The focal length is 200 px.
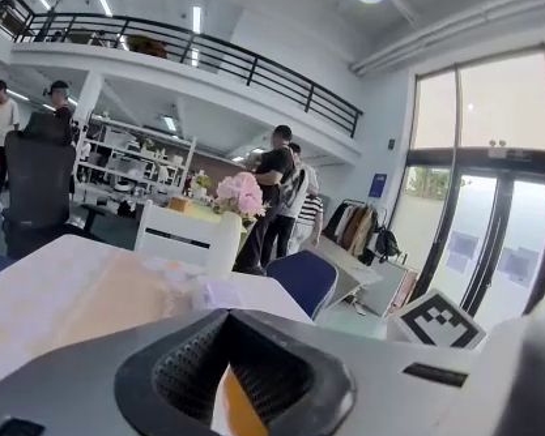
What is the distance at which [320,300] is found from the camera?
746mm

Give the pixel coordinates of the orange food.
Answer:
(246, 414)

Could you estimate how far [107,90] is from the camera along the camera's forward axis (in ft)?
8.73

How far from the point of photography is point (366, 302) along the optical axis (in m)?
2.98

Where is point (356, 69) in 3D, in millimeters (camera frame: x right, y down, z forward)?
(2115, -3382, 3987)

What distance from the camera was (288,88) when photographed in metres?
3.38

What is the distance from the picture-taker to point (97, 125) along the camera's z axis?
7.622 ft

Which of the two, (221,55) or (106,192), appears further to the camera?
(221,55)

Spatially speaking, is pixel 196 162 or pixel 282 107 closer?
pixel 282 107

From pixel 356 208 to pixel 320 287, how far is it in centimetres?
295.1

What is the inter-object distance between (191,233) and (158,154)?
2.90 meters

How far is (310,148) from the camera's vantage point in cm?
409.8

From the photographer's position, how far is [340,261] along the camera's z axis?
8.193 ft

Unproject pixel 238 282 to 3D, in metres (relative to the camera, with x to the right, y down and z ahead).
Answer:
(-0.093, 0.188, 0.548)

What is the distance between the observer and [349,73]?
398.2cm

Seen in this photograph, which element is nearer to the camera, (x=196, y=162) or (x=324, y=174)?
(x=324, y=174)

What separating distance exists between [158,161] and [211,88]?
4.849ft

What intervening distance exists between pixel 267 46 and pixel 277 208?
338.0 cm
